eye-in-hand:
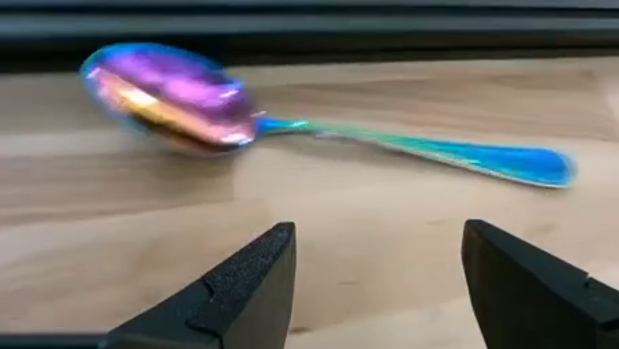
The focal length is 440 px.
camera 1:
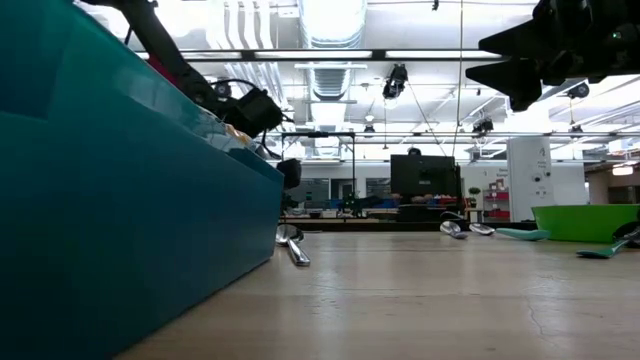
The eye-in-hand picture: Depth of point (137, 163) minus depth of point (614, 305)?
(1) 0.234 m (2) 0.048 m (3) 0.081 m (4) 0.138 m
3

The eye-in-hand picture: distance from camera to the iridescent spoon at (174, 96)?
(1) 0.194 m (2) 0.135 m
2

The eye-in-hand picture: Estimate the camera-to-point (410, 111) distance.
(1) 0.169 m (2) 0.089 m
1

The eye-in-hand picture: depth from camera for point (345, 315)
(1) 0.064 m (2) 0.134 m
2

